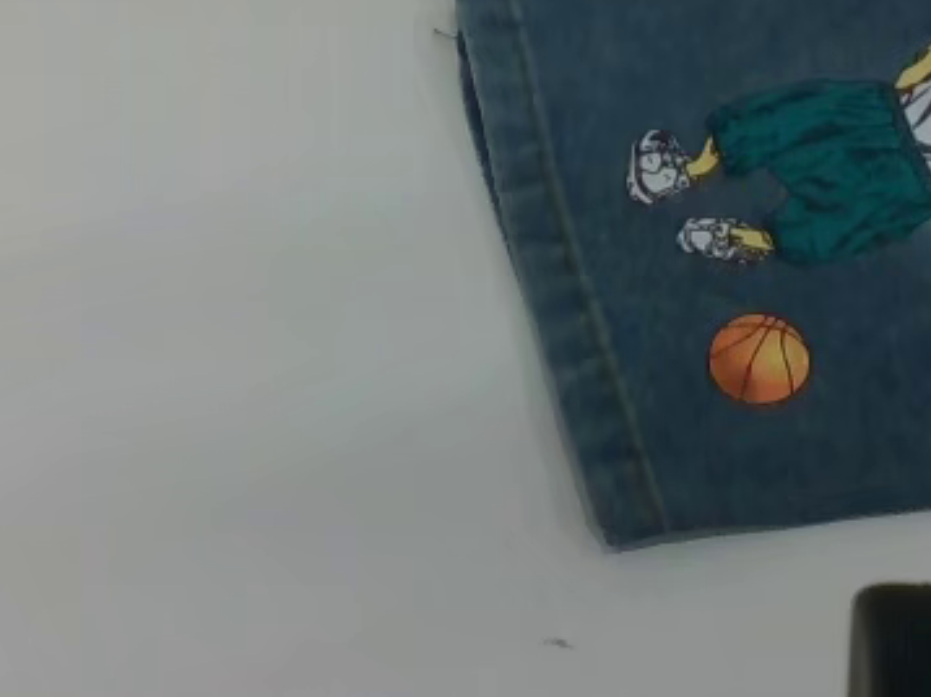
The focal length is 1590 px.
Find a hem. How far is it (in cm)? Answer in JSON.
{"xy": [599, 422], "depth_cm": 42.4}
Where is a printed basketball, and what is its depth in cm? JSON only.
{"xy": [755, 357], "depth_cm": 42.7}
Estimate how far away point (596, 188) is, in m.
0.459
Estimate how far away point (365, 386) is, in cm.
44.1
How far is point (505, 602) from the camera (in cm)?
40.8
